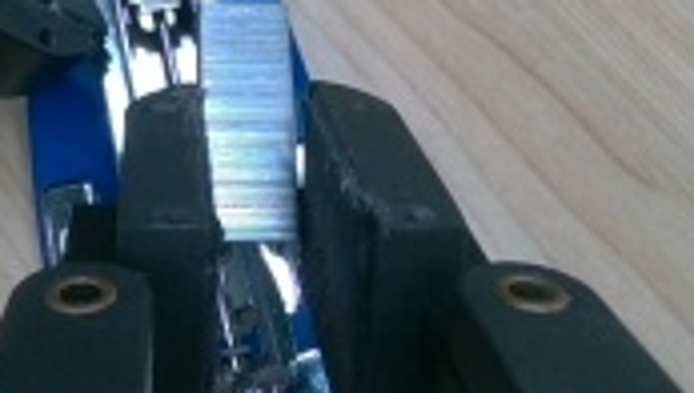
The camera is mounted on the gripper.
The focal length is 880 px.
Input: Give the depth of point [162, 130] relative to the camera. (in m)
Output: The camera is 0.085 metres from point [162, 130].
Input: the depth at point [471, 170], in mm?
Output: 182 millimetres.
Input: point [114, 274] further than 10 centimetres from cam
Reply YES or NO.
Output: NO.
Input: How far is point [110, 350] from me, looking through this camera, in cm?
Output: Around 6.0 centimetres.
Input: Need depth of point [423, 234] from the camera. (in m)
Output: About 0.074 metres from the camera.
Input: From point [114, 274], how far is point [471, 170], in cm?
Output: Looks like 12.4 centimetres.
